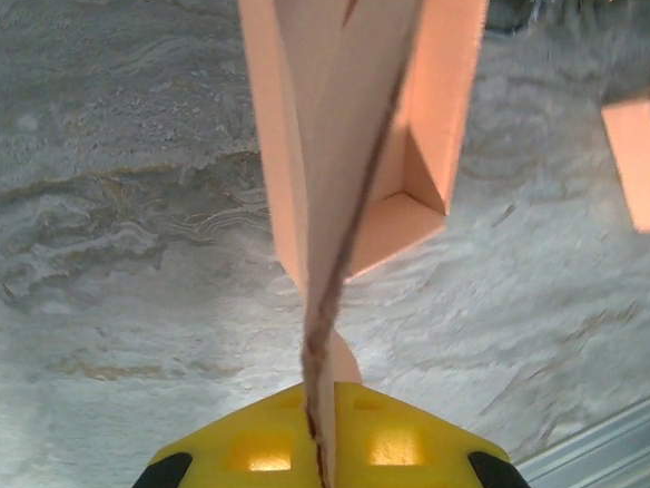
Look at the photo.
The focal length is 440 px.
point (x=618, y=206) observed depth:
0.343 meters
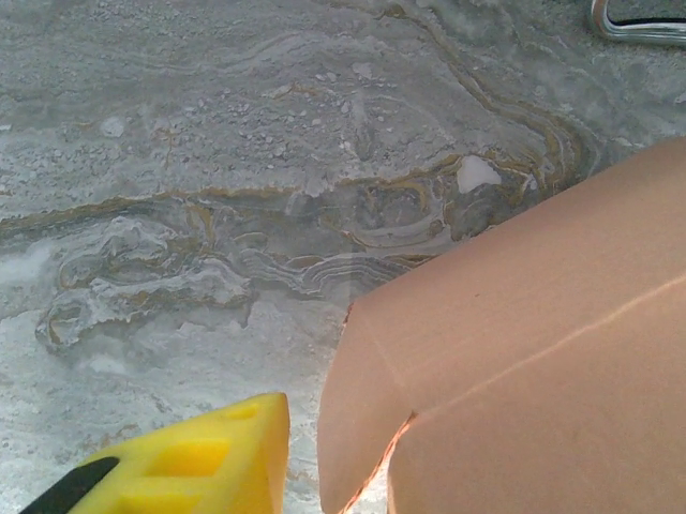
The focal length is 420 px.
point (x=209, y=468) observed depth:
0.073 meters
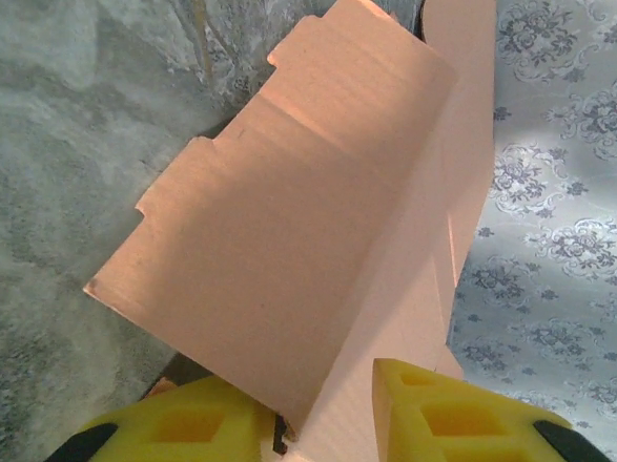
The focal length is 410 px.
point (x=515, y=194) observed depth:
0.357 meters
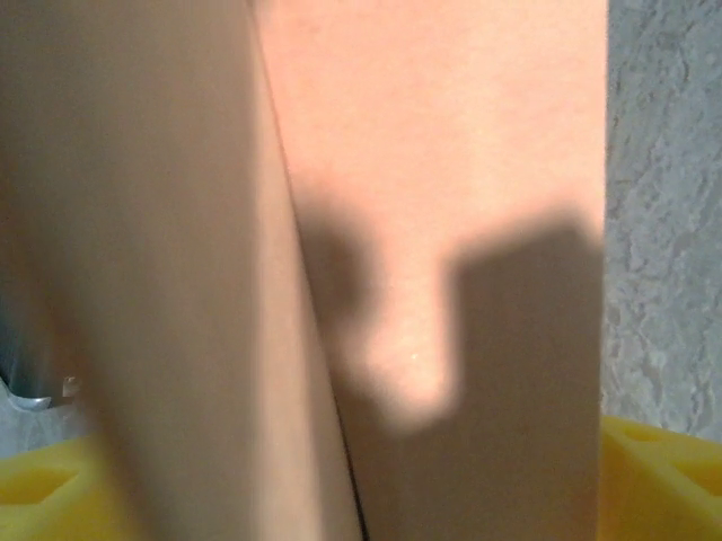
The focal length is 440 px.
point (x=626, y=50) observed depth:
0.132 meters
